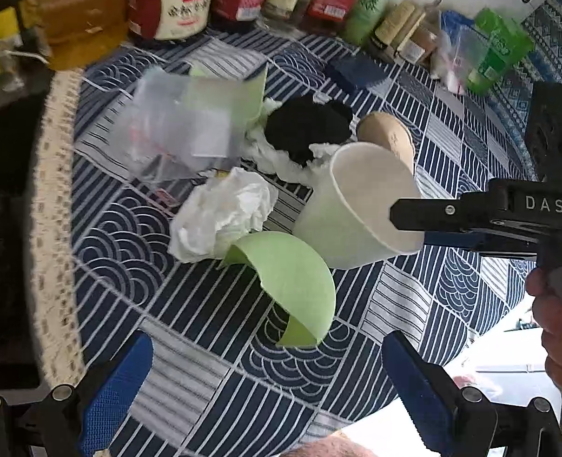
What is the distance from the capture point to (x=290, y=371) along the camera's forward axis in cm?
19.8

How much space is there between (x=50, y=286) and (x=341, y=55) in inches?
17.75

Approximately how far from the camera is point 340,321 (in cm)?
22.4

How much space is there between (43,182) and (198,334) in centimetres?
18.6

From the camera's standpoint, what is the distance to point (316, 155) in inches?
8.65

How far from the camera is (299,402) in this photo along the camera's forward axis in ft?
0.620

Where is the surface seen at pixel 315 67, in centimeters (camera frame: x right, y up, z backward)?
(4.7, 21.3, -33.4)

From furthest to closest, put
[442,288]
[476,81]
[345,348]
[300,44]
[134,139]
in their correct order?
1. [476,81]
2. [300,44]
3. [442,288]
4. [345,348]
5. [134,139]

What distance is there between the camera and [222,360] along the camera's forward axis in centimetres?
18.5

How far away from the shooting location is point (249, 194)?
168 millimetres

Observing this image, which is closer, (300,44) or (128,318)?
(128,318)

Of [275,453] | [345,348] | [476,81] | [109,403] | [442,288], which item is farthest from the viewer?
[476,81]

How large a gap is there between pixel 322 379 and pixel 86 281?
0.195m

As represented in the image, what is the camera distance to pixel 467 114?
17.91 inches

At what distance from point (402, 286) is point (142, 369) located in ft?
0.778

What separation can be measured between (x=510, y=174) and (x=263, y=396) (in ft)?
1.977

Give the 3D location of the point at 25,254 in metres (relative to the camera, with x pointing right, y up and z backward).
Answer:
(-0.202, -0.014, -0.159)

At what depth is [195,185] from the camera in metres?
0.227

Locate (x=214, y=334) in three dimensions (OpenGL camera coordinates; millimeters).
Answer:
(-48, -76, -191)

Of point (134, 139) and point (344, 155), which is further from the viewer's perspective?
point (344, 155)

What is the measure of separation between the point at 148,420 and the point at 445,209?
230 millimetres

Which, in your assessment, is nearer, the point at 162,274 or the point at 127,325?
the point at 127,325

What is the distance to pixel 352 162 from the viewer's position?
0.584ft
